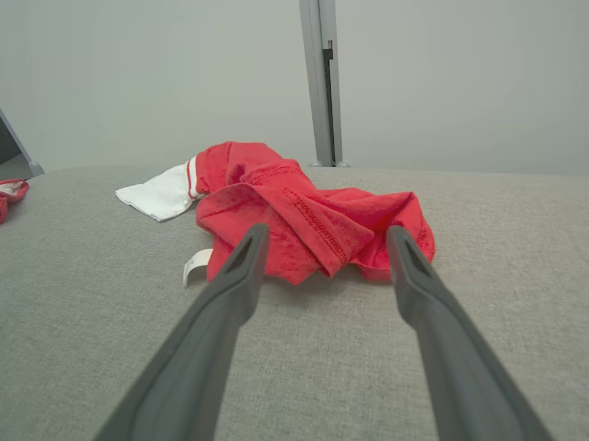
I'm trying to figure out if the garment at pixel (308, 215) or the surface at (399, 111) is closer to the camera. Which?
garment at pixel (308, 215)
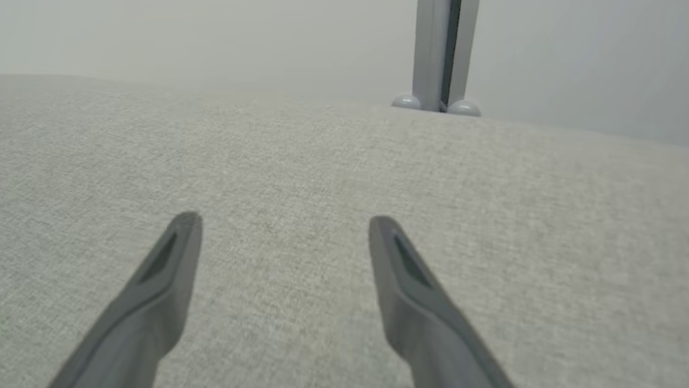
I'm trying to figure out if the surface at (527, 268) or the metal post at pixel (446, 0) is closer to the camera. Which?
surface at (527, 268)
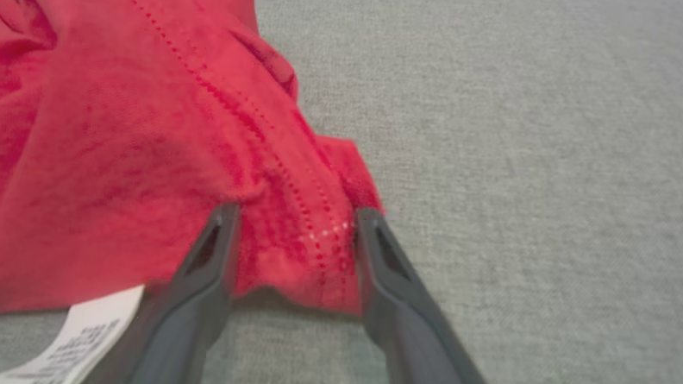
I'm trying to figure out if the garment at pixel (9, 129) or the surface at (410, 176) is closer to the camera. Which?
garment at pixel (9, 129)
